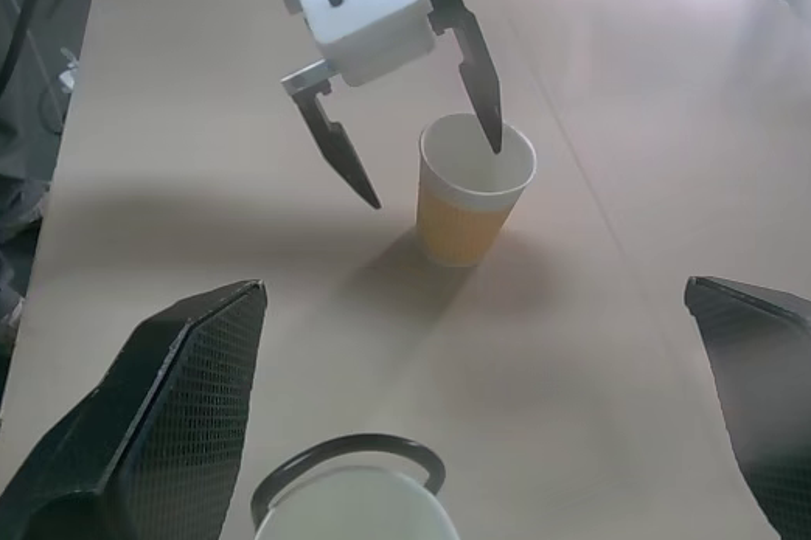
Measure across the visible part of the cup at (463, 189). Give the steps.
True size ≈ 6.1 cm
Opposite edges: (419, 188), (520, 192)
Size in the image = √((520 - 419)² + (192 - 188)²) = 101 px
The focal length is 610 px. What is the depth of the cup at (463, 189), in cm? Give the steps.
Distance from the camera = focal length × true size / size in the image = 610 × 6.1 / 101 = 36.8 cm
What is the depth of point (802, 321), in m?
0.075
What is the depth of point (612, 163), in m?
0.504
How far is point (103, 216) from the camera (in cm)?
39.5
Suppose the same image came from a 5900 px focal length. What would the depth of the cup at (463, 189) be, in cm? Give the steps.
Distance from the camera = focal length × true size / size in the image = 5900 × 6.1 / 101 = 356.3 cm
